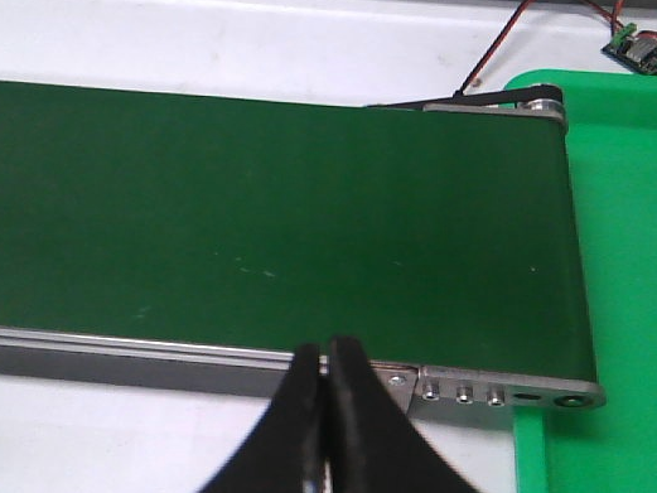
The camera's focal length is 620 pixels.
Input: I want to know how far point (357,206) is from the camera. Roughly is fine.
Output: The camera is 32 cm from point (357,206).
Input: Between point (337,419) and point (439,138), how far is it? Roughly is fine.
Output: ~27 cm
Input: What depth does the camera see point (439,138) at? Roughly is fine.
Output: Roughly 34 cm from the viewpoint.
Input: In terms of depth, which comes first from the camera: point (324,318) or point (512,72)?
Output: Point (324,318) is nearer.
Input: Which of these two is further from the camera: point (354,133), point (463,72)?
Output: Point (463,72).
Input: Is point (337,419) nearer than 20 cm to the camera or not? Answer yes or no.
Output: yes
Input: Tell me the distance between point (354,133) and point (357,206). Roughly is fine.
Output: It comes to 5 cm.
